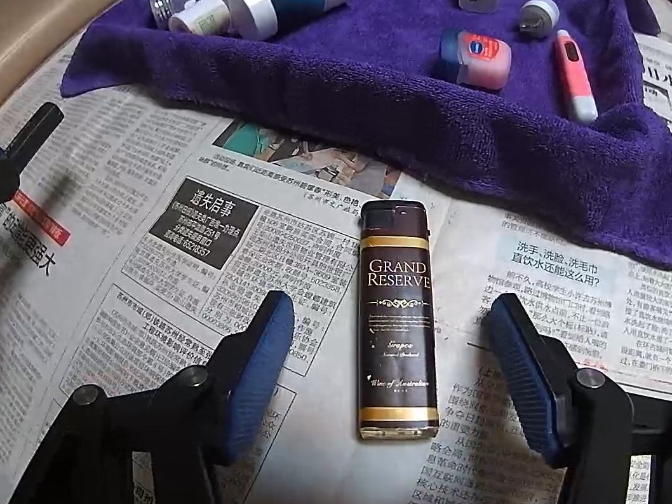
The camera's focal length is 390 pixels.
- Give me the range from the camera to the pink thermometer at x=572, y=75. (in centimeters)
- 16.9 centimeters
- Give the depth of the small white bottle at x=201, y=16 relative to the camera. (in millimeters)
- 193 millimeters
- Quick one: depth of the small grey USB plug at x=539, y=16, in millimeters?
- 203 millimeters
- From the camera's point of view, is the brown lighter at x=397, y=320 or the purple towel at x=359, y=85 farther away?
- The purple towel
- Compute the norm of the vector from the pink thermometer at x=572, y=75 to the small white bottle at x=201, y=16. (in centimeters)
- 20.7 centimeters
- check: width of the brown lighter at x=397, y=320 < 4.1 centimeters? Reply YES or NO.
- YES
